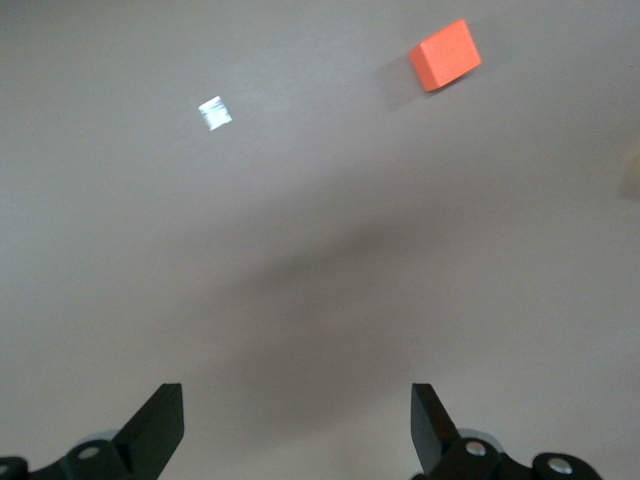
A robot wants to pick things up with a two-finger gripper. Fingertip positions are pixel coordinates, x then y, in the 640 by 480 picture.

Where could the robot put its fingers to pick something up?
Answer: [[408, 35], [470, 81]]

